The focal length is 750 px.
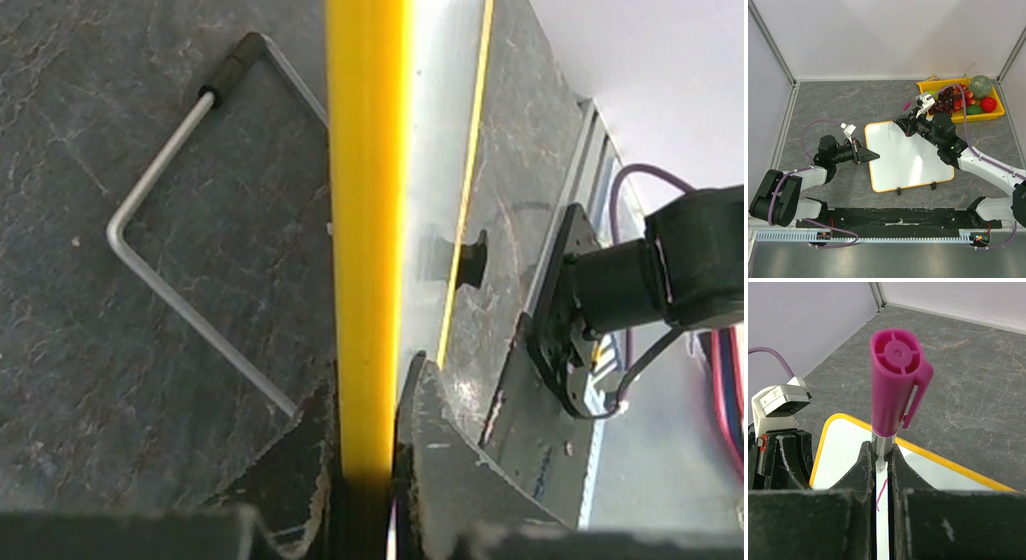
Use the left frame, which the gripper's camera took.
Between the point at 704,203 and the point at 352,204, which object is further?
the point at 704,203

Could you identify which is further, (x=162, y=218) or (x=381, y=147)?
(x=162, y=218)

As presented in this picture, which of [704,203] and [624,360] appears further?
[624,360]

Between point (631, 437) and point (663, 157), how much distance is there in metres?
0.344

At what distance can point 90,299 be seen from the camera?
0.235 meters

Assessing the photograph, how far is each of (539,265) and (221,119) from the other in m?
0.313

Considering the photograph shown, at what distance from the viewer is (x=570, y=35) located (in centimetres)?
75.6

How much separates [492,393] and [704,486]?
0.447 m

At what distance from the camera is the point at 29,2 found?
9.64 inches

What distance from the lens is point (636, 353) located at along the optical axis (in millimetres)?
664

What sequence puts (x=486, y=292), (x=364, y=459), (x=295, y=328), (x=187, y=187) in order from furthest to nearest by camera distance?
(x=486, y=292) > (x=295, y=328) > (x=187, y=187) > (x=364, y=459)

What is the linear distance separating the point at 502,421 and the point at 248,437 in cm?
20.7

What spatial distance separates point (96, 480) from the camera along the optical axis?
0.725 feet

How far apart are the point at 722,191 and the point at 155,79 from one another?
0.370 metres

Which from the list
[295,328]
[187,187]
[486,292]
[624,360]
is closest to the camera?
[187,187]

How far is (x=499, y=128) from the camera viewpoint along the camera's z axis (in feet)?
1.841

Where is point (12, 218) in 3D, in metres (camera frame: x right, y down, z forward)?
(-0.106, -0.018, 0.221)

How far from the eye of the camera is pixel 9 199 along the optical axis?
222 millimetres

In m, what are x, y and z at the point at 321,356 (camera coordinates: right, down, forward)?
(-0.022, 0.033, 0.320)

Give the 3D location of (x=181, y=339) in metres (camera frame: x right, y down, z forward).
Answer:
(-0.066, 0.021, 0.261)

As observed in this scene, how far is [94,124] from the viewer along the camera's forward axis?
0.833ft

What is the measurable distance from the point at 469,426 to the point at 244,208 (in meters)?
0.182

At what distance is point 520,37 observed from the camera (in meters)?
0.659
